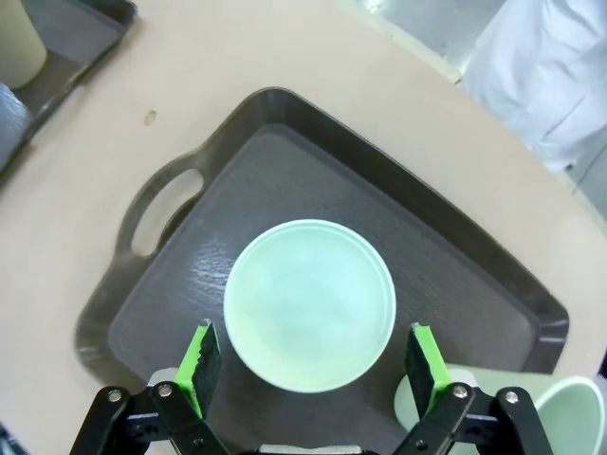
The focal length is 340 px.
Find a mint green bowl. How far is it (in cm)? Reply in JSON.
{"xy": [310, 303], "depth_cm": 23.2}
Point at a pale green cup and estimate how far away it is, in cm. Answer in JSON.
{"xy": [560, 417], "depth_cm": 15.3}
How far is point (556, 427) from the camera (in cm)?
15.4
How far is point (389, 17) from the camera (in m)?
1.365
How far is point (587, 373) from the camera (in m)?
0.293
